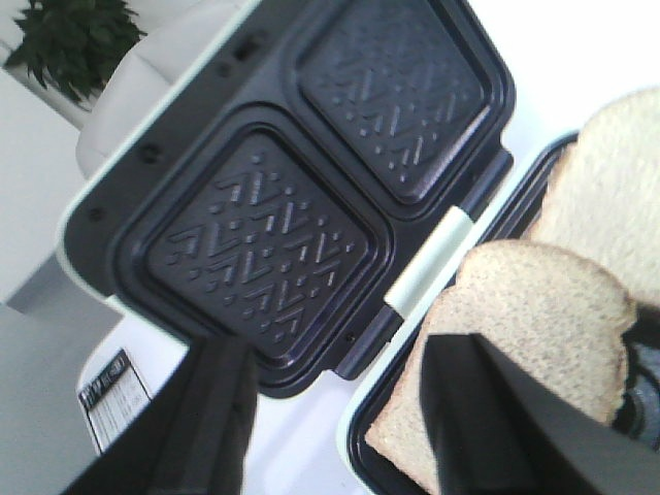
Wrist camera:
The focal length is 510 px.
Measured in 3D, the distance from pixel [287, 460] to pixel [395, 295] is 0.16m.
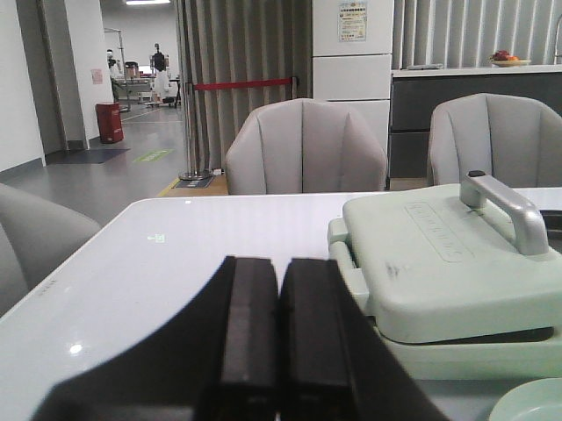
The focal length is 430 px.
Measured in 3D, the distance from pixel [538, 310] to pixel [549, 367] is 0.06m.
